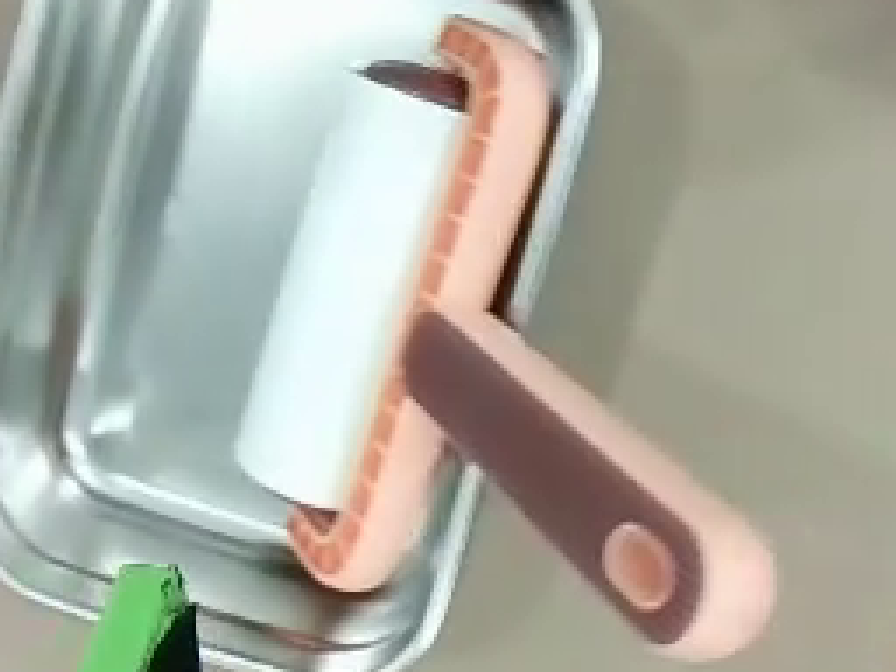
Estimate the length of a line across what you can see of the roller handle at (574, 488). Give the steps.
True size ~ 2.3 cm
Edges: (537, 526), (632, 431)
Apparent size = sqrt((632 - 537)**2 + (526 - 431)**2) = 134 px
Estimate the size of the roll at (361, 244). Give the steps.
True size ~ 10.6 cm
Edges: (284, 496), (417, 64)
Apparent size = sqrt((417 - 284)**2 + (496 - 64)**2) = 452 px
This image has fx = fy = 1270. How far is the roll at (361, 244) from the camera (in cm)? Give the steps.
Depth = focal length * true size / apparent size = 1270 * 10.6 / 452 = 29.8 cm
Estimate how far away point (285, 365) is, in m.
0.291
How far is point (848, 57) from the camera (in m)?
0.316
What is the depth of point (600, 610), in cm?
34.4
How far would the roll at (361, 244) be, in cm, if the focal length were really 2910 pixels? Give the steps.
Depth = focal length * true size / apparent size = 2910 * 10.6 / 452 = 68.2 cm
